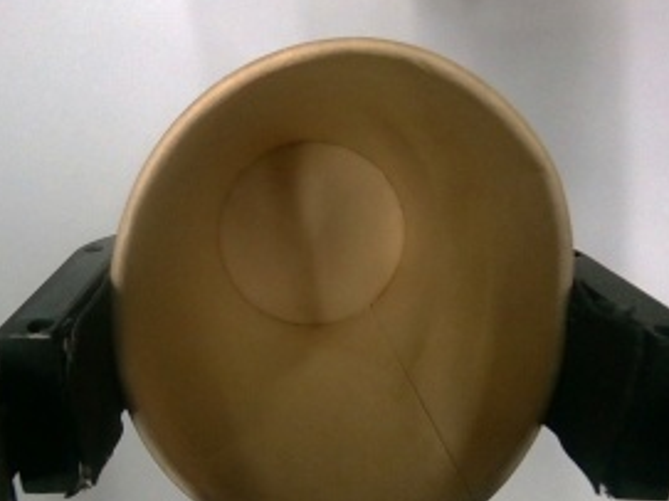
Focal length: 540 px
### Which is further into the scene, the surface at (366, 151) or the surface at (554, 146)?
the surface at (554, 146)

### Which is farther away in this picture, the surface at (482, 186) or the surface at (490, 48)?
the surface at (490, 48)

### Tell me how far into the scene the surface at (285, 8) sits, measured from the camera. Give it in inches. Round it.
9 inches

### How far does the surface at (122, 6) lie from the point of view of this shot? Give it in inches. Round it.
9 inches

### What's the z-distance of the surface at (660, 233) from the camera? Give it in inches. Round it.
10 inches

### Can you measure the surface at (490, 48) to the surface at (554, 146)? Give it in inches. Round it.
2 inches

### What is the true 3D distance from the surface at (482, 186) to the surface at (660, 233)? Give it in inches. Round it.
8 inches

